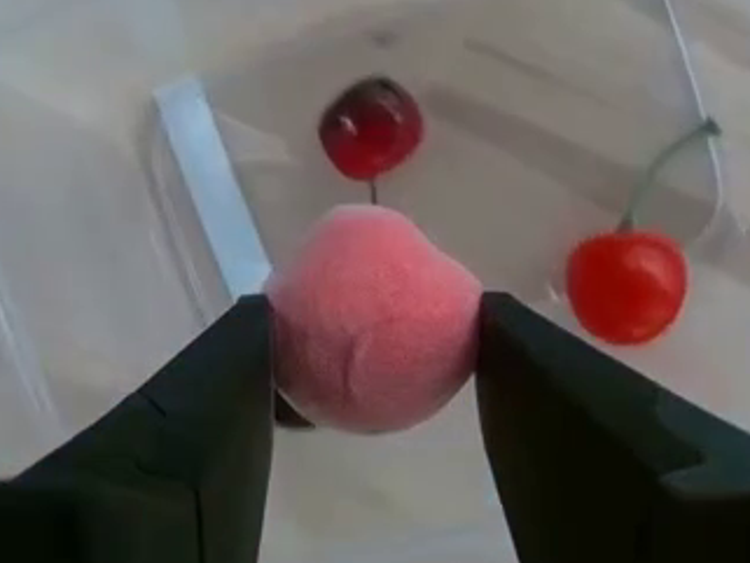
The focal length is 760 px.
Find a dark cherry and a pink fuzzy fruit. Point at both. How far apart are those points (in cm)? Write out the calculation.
Dark cherry: at (367, 127), depth ≈ 17.4 cm
Pink fuzzy fruit: at (367, 325), depth ≈ 9.6 cm
Offset across the image ≈ 3.3 cm
Depth offset = 17.4 − 9.6 = 7.8 cm
Total distance = √(offset across the image² + depth offset²) = √(3.3² + 7.8²) = 8.5 cm
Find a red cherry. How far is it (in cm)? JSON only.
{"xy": [625, 283], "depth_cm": 16.2}
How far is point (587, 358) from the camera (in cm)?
8.3
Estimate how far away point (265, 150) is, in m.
0.18
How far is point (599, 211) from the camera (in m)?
0.18
